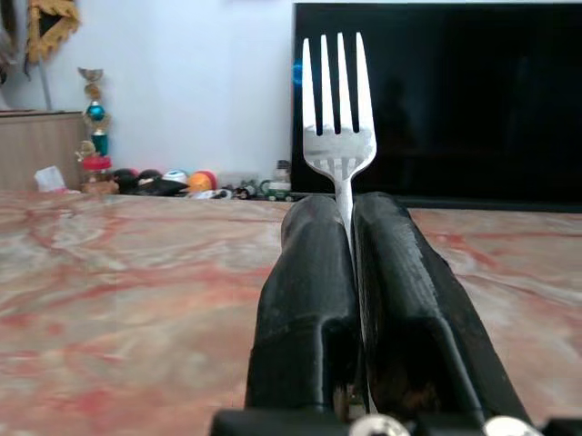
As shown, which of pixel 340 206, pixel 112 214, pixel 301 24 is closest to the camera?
pixel 340 206

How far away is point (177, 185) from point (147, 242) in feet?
2.21

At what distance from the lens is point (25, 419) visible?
277 mm

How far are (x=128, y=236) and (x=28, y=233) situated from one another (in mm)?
177

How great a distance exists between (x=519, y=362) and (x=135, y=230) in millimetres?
611

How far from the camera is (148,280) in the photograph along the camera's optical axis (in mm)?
489

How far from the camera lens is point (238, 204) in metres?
0.86

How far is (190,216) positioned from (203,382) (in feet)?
1.60

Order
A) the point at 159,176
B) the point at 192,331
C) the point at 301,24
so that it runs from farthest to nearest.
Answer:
the point at 159,176 > the point at 301,24 > the point at 192,331

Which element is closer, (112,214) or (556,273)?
(556,273)

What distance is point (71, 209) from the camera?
79.6 centimetres

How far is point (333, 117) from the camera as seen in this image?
4.82 inches

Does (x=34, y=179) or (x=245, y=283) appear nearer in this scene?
(x=245, y=283)

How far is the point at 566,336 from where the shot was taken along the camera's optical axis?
374mm

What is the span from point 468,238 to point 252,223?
15.93 inches

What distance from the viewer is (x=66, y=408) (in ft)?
0.94

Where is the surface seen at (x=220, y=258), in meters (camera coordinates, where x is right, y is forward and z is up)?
(-0.099, 0.558, -0.069)

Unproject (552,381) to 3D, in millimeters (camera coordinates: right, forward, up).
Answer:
(236, 314, -148)

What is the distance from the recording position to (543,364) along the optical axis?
33.3cm

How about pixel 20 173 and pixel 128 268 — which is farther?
pixel 20 173

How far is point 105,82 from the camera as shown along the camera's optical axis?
1.41 meters

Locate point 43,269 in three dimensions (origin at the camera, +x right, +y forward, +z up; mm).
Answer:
(-343, 515, -80)

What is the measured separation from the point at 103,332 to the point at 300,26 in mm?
1065
